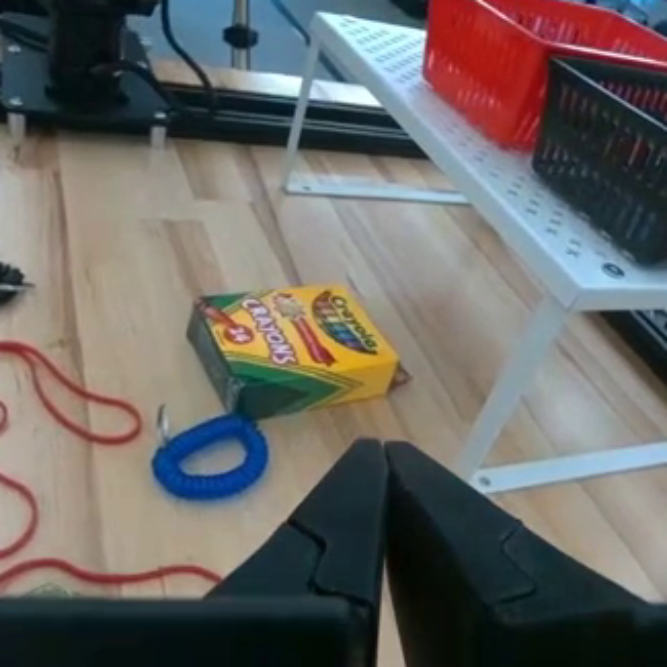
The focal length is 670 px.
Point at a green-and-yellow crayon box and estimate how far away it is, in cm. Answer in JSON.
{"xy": [296, 354], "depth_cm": 35.3}
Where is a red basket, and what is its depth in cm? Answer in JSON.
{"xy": [501, 27], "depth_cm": 32.1}
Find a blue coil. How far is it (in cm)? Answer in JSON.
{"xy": [226, 427], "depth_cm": 32.7}
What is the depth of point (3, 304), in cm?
36.4
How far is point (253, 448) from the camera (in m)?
0.323
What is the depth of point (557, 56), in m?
0.301
